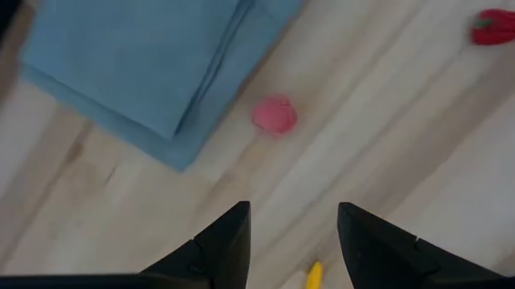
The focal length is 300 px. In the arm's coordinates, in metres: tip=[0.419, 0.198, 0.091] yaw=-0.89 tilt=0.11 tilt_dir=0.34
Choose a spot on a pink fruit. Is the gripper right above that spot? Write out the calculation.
Pink fruit: pixel (273, 115)
Spot straight below the gripper: (277, 158)
Gap right in the image ≈ -0.003 m
Gap up in the image ≈ 0.031 m
Image right, in the arm's axes = (cos(yaw), sin(yaw)) = (cos(-0.89), sin(-0.89)) = (0.629, -0.777)
Image up, in the arm's axes = (-sin(yaw), cos(yaw)) = (0.777, 0.629)
Move = gap right × image right + gap up × image up = -0.003 × (0.629, -0.777) + 0.031 × (0.777, 0.629) = (0.022, 0.022) m
New position = tip + move = (0.419, 0.198) + (0.022, 0.022) = (0.441, 0.220) m
Distance to move = √(0.022² + 0.022²) = 0.031 m
Lined up (within 0.02 m)? 0.031 ≥ 0.02, so no
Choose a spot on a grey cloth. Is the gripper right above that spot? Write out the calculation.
Grey cloth: pixel (147, 63)
Spot straight below the gripper: (277, 158)
Gap right in the image ≈ -0.076 m
Gap up in the image ≈ 0.062 m
Image right, in the arm's axes = (cos(yaw), sin(yaw)) = (cos(-0.89), sin(-0.89)) = (0.629, -0.777)
Image up, in the arm's axes = (-sin(yaw), cos(yaw)) = (0.777, 0.629)
Move = gap right × image right + gap up × image up = -0.076 × (0.629, -0.777) + 0.062 × (0.777, 0.629) = (0.000, 0.098) m
New position = tip + move = (0.419, 0.198) + (0.000, 0.098) = (0.419, 0.296) m
Distance to move = √(0.000² + 0.098²) = 0.098 m
Lined up (within 0.02 m)? 0.098 ≥ 0.02, so no
